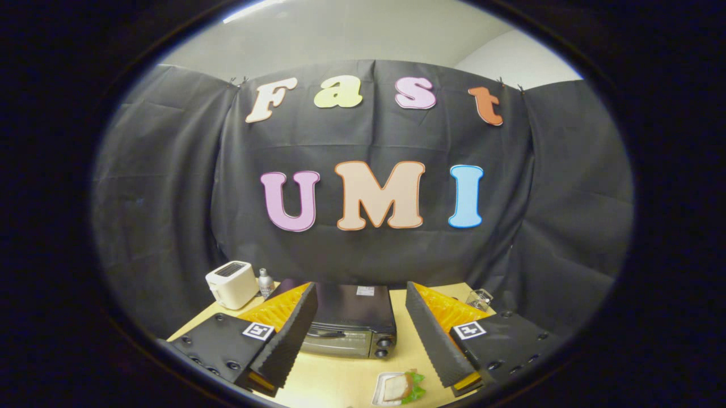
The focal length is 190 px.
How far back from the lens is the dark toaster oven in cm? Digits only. 33.9
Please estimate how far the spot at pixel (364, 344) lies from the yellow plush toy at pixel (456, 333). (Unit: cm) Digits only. Not found.
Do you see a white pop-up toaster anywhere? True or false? True.
